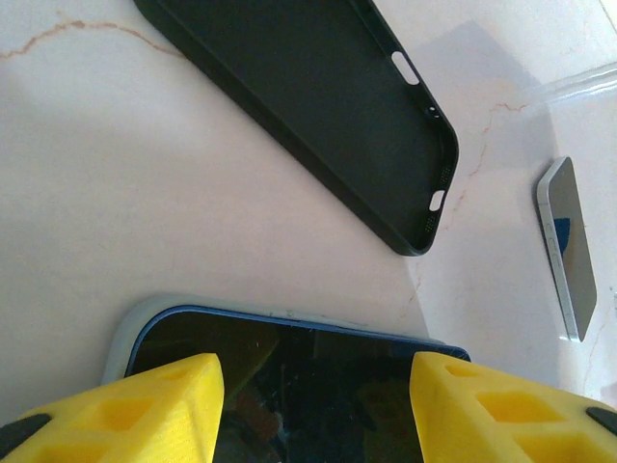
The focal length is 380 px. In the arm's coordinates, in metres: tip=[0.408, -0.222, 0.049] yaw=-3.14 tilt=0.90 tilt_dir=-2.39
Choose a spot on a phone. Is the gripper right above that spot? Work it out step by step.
Phone: at (308, 385)
Going straight down, the gripper lands at: (255, 356)
Error right in the image ≈ 0.022 m
Error up in the image ≈ -0.013 m
Image right, in the arm's axes = (cos(yaw), sin(yaw)) = (cos(-3.14), sin(-3.14)) = (-1.000, -0.002)
Image up, in the arm's axes = (-sin(yaw), cos(yaw)) = (0.002, -1.000)
Move = error right × image right + error up × image up = 0.022 × (-1.000, -0.002) + (-0.013) × (0.002, -1.000) = (-0.022, 0.013) m
Target = tip + move = (0.408, -0.222) + (-0.022, 0.013) = (0.386, -0.209) m
Distance to move = √((-0.022)² + 0.013²) = 0.026 m
Lined up (within 0.02 m)? 0.026 ≥ 0.02, so no
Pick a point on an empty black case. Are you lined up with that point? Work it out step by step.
Empty black case: at (318, 106)
Going straight down, the gripper lands at: (255, 356)
Error right in the image ≈ 0.025 m
Error up in the image ≈ 0.085 m
Image right, in the arm's axes = (cos(yaw), sin(yaw)) = (cos(-3.14), sin(-3.14)) = (-1.000, -0.002)
Image up, in the arm's axes = (-sin(yaw), cos(yaw)) = (0.002, -1.000)
Move = error right × image right + error up × image up = 0.025 × (-1.000, -0.002) + 0.085 × (0.002, -1.000) = (-0.025, -0.085) m
Target = tip + move = (0.408, -0.222) + (-0.025, -0.085) = (0.383, -0.307) m
Distance to move = √((-0.025)² + (-0.085)²) = 0.089 m
Lined up (within 0.02 m)? 0.089 ≥ 0.02, so no
